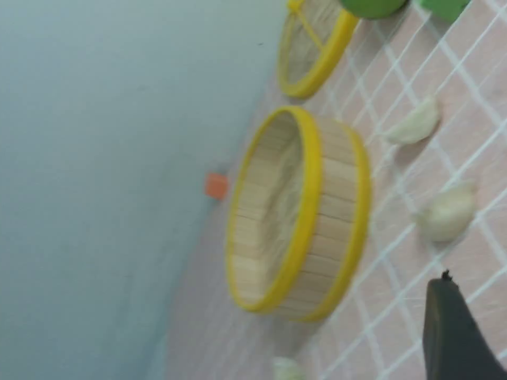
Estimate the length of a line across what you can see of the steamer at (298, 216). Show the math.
Physical size ~ 19.2 cm
Endpoints: (278, 314), (320, 118)
Size in pixels = sqrt((320 - 278)**2 + (314 - 118)**2) = 200 px
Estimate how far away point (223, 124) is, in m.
0.85
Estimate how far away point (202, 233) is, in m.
0.96
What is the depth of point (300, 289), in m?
0.43
